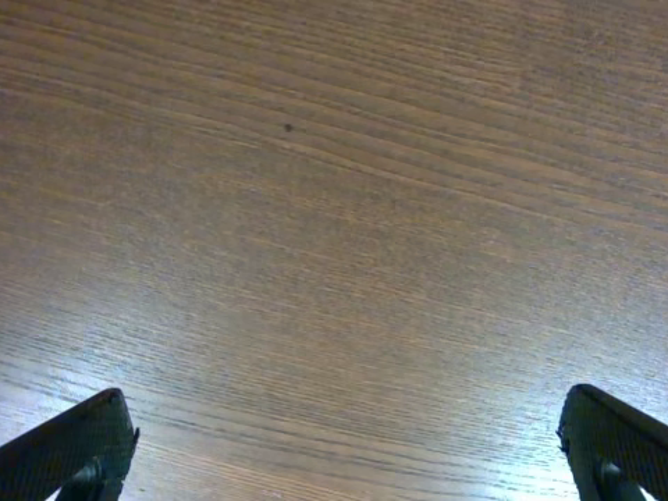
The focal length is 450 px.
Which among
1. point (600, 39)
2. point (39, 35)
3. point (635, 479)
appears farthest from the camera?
point (39, 35)

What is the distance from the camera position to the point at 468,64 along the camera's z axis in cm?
20.1

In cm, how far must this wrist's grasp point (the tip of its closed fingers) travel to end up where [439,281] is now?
13.8

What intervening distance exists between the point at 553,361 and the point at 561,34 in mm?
155

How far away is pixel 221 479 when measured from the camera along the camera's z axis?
0.263 metres

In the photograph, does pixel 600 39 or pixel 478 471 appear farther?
pixel 478 471

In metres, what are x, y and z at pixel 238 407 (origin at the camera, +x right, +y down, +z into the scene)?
(-0.053, 0.087, 0.252)

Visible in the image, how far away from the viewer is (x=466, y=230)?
0.709 feet

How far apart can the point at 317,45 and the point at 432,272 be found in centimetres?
12.0

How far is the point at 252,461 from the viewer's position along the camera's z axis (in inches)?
10.15

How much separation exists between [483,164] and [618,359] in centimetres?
12.0

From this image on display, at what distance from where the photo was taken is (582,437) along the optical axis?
0.086 meters

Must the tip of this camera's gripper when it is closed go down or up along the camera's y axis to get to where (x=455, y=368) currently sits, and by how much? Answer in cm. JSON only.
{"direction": "down", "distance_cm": 2.7}

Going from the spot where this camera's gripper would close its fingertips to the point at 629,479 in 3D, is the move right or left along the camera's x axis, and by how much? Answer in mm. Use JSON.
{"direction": "right", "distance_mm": 46}

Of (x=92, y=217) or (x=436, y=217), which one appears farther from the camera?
(x=92, y=217)

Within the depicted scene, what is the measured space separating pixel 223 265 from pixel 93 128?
9.3 centimetres

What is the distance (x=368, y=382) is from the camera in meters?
0.239

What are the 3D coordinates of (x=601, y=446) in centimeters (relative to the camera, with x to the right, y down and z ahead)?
(4.9, 3.6, 8.0)

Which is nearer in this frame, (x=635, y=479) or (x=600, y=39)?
(x=635, y=479)

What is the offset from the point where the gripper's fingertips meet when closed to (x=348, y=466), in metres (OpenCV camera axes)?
(0.005, 0.087, 0.156)

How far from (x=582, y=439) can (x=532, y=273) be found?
14.1 centimetres

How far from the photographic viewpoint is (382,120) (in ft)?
0.693

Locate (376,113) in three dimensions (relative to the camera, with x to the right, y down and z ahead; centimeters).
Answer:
(2.0, -6.4, 21.1)

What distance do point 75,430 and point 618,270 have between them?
22.5 centimetres

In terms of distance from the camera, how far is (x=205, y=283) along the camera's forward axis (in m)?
0.239

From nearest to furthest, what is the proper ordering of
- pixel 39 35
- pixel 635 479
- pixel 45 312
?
pixel 635 479 → pixel 39 35 → pixel 45 312

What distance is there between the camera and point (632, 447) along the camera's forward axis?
7.1cm
